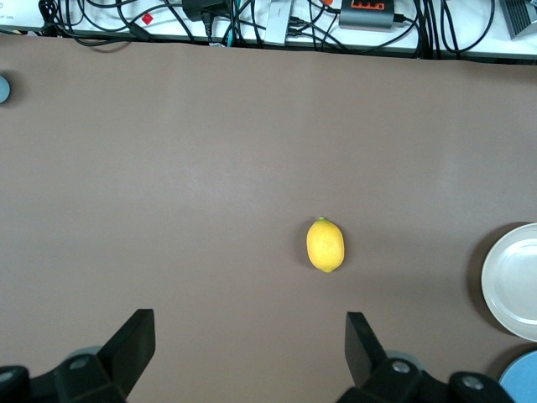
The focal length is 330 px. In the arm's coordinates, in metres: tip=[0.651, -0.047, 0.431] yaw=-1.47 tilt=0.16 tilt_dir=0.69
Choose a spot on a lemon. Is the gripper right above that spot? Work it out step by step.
Lemon: at (325, 245)
Where the gripper would land: (287, 249)
Offset right in the picture ≈ 0.063 m
Offset up in the picture ≈ 0.012 m
Picture right, in the arm's axes = (cos(yaw), sin(yaw)) = (cos(-1.47), sin(-1.47)) = (0.101, -0.995)
Picture up, in the arm's axes = (-sin(yaw), cos(yaw)) = (0.995, 0.101)
Move = offset right × picture right + offset up × picture up = 0.063 × (0.101, -0.995) + 0.012 × (0.995, 0.101) = (0.018, -0.061) m
Target = tip + move = (0.651, -0.047) + (0.018, -0.061) = (0.669, -0.108) m
Distance to move = √(0.018² + (-0.061)²) = 0.064 m
Lined up (within 0.02 m)? 0.064 ≥ 0.02, so no
